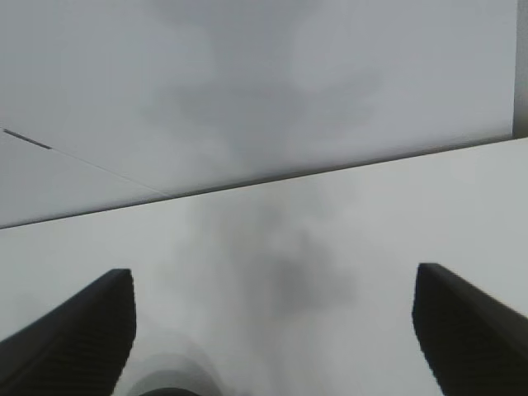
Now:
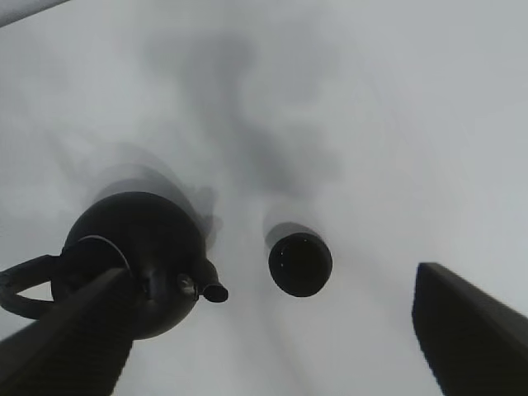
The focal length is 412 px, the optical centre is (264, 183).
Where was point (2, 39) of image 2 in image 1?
[94, 221]
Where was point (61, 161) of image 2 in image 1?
hidden
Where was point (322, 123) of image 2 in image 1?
[360, 342]
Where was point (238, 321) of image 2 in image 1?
out of view
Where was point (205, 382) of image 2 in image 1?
out of view
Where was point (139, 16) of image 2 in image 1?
[211, 221]
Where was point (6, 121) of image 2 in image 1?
[74, 290]
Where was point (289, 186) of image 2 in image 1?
out of view
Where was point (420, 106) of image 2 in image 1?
hidden
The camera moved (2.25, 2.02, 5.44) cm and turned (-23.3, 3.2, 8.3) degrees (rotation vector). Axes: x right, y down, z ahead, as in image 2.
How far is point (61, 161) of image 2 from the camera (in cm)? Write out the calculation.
Same point in image 1: hidden, so can't triangulate
Estimated depth ≈ 38.8 cm
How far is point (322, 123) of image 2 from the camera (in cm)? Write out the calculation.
Same point in image 1: (360, 342)
Lens distortion: small
Without the rotation = (360, 342) rotated by (23.3, -3.2, -8.3) degrees = (339, 154)
Parallax in y = 154 - 123 = 31 px
Pixels from centre = 154 - 183 = -29 px
Depth = (focal length × move down - pixels from centre × move ahead) / parallax = (412 × 2.02 - (-29) × 5.44) / 31 = (832.24 - (-157.76)) / 31 = 990 / 31 = 31.9 cm
